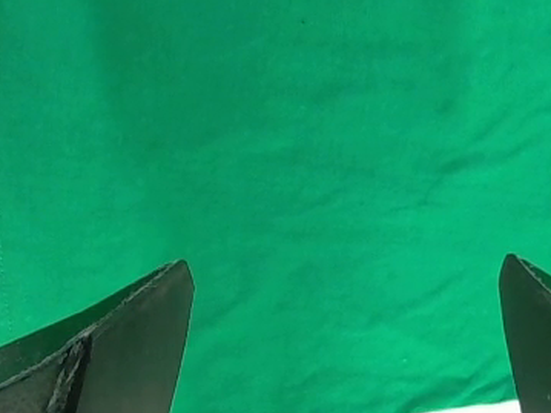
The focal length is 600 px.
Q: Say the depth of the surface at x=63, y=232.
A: About 24.3 centimeters.
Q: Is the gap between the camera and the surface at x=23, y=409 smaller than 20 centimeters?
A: Yes.
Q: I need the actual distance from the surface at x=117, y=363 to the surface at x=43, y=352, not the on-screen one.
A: About 1.5 centimeters.
